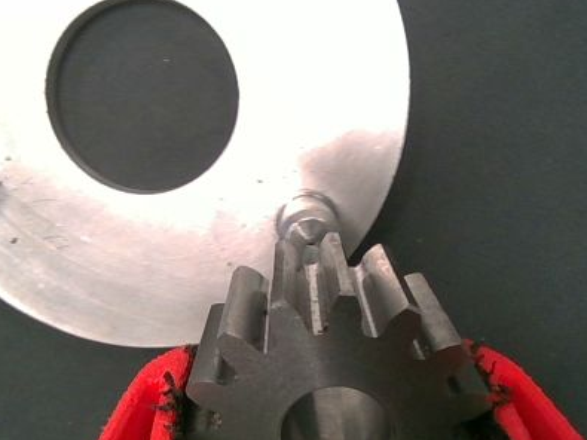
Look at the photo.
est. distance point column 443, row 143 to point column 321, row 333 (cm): 10
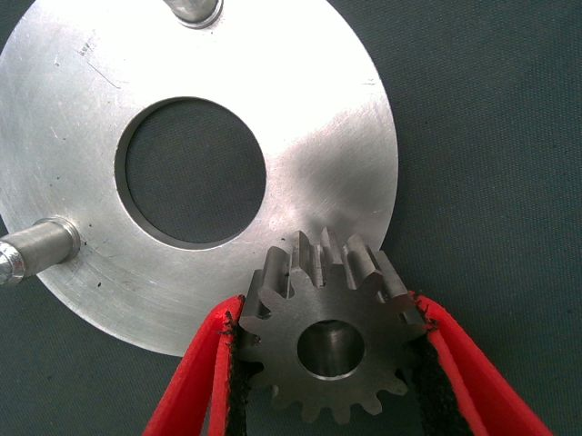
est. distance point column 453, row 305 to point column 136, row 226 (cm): 12
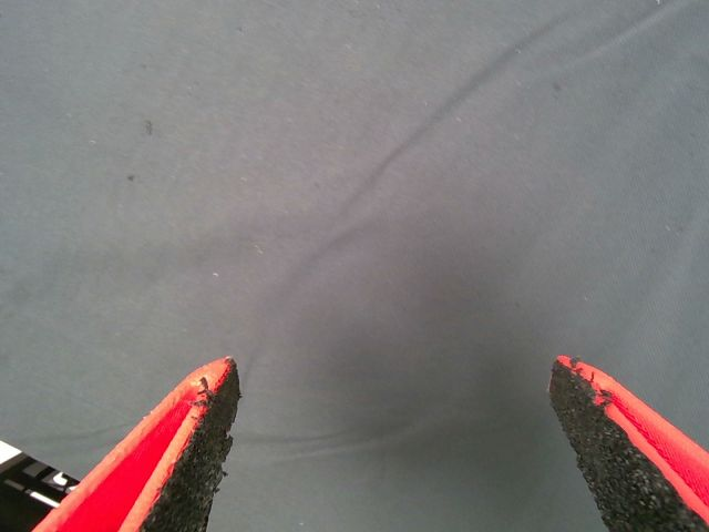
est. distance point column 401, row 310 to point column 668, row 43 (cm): 15
